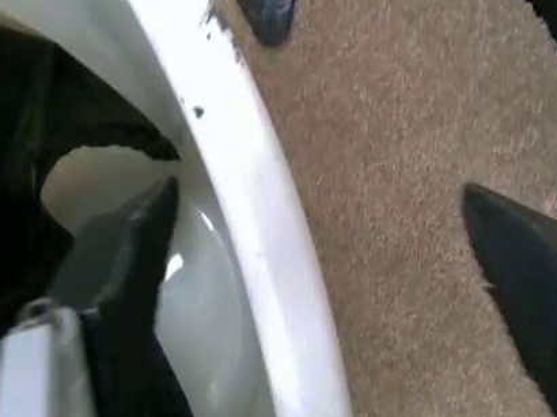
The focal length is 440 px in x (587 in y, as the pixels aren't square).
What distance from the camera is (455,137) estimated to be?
0.331 metres

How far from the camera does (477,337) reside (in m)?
0.323

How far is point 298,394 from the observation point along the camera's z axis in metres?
0.065

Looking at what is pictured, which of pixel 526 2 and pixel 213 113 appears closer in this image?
pixel 213 113

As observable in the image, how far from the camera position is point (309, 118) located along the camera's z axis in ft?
1.106

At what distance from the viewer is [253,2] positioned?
340mm

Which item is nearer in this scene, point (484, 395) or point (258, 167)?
point (258, 167)

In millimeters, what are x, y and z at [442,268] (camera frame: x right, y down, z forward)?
(120, 33, 327)

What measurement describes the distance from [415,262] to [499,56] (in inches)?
5.22

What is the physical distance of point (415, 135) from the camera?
0.333 metres

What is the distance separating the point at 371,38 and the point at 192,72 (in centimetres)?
29.4

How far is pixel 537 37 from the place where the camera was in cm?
33.0

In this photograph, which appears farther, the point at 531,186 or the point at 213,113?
the point at 531,186

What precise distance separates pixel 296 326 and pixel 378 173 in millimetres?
280

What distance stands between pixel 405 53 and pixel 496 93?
0.071m

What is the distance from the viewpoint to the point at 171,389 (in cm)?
31.4

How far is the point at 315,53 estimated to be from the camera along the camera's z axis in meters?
0.339

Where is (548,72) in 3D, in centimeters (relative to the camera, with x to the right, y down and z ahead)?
(19.9, -7.6, 32.8)

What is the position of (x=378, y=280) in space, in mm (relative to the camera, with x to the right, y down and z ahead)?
(73, 39, 328)

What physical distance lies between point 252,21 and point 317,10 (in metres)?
0.051

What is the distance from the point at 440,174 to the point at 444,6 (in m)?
0.097
